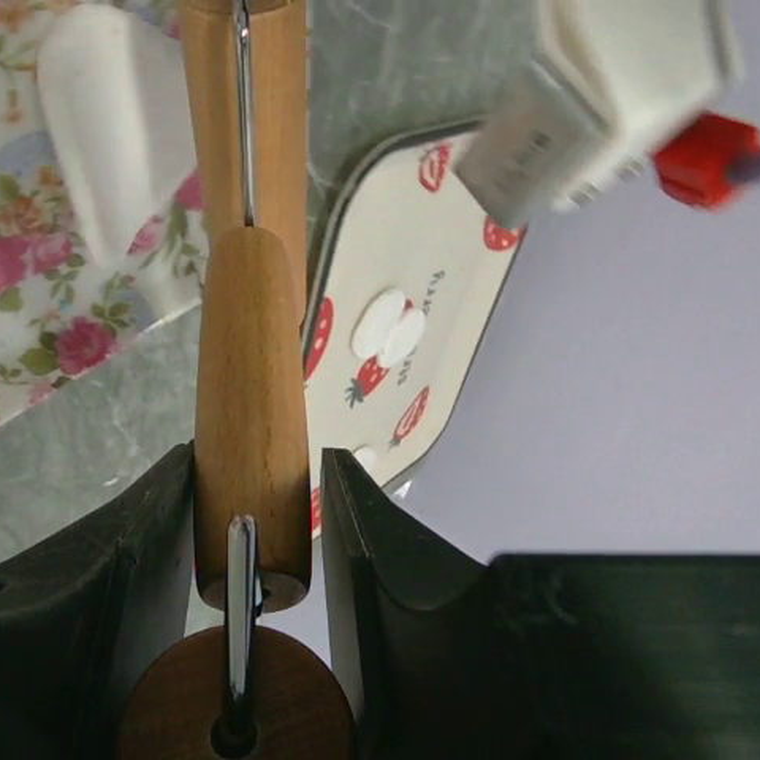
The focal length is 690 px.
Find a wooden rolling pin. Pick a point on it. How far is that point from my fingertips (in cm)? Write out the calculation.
Where the fingertips would meet: pixel (261, 463), depth ≈ 14.9 cm
Wooden rolling pin: pixel (249, 372), depth ≈ 14.1 cm
Ahead = object depth - fingertip depth = 14.1 - 14.9 = -0.8 cm
Right of the fingertips ≈ -0.2 cm
Down from the fingertips ≈ -1.9 cm
Total distance = √(ahead² + right² + down²) = √((-0.8)² + (-0.2)² + (-1.9)²) = 2.1 cm
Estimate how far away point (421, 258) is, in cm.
47.9
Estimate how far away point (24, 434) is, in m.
0.292
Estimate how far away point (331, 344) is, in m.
0.445
